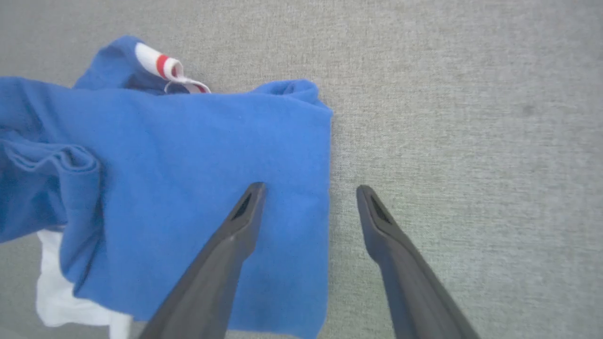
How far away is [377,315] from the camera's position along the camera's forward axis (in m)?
0.120

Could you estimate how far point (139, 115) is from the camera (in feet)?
0.365

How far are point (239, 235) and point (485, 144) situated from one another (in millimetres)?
127

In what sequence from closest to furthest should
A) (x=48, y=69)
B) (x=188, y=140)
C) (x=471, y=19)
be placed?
1. (x=188, y=140)
2. (x=471, y=19)
3. (x=48, y=69)

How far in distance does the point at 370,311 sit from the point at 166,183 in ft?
0.397

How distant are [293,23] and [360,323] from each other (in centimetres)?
18.7

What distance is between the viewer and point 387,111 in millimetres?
130

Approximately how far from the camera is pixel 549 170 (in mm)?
110

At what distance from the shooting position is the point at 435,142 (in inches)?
4.83

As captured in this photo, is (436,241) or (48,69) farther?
(48,69)

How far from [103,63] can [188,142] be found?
0.257 ft

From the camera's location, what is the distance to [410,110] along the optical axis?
12.8 centimetres

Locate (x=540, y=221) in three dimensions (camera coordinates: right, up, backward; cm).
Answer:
(11.6, -2.5, -10.8)

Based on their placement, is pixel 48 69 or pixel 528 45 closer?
pixel 528 45

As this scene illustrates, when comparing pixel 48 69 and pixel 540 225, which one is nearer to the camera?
pixel 540 225

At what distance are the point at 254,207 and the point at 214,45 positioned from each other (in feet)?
0.453

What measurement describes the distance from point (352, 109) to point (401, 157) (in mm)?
39

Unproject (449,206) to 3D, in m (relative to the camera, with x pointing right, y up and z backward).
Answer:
(0.076, -0.019, -0.117)

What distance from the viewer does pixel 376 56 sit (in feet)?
0.451

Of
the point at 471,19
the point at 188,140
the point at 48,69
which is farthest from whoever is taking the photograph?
the point at 48,69

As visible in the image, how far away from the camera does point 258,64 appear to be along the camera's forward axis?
155mm

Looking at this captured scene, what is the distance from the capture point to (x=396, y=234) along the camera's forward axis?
3.08 inches

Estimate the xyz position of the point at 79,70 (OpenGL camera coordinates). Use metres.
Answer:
(-0.197, 0.088, -0.197)
